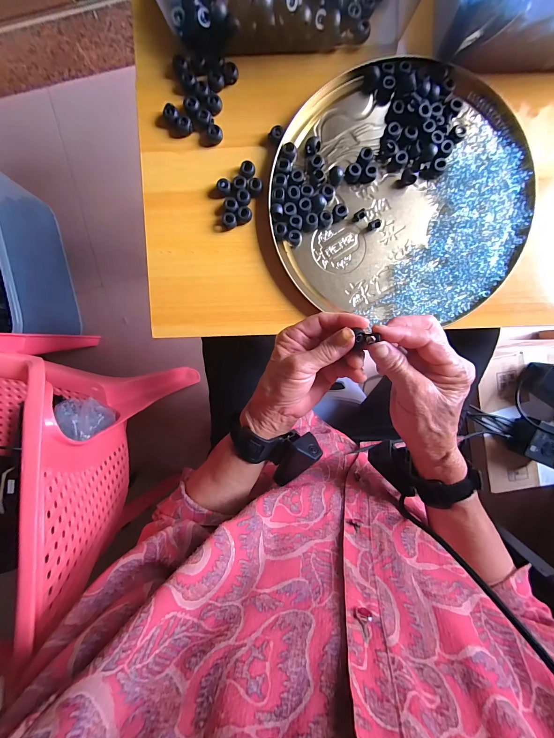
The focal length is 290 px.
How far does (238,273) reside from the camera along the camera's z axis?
1.150 feet

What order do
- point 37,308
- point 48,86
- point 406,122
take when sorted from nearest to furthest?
1. point 406,122
2. point 37,308
3. point 48,86

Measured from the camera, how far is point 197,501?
0.330 metres

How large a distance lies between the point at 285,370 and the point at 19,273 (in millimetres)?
697

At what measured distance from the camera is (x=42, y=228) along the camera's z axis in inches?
29.40

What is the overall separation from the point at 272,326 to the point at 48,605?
34.2 centimetres

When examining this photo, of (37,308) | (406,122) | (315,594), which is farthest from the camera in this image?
(37,308)

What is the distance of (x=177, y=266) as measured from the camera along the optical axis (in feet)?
1.139

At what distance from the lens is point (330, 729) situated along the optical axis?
148mm

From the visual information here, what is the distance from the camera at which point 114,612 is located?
21.4cm

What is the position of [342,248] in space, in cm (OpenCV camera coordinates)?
(7.8, -14.4, 34.3)

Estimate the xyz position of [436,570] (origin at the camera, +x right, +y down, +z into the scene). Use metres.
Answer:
(0.137, 0.174, 0.248)

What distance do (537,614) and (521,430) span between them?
0.375 meters

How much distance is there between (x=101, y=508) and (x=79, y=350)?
58.2 centimetres

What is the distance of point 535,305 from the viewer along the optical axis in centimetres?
34.8

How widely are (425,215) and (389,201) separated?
1.76 inches

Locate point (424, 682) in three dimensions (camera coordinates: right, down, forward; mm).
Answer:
(91, 192, 176)

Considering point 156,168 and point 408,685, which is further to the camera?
point 156,168

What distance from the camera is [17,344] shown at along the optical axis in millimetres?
574

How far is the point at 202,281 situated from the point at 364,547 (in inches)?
13.05

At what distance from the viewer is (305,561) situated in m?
0.249

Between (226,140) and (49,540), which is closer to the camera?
(49,540)

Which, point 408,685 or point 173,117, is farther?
point 173,117
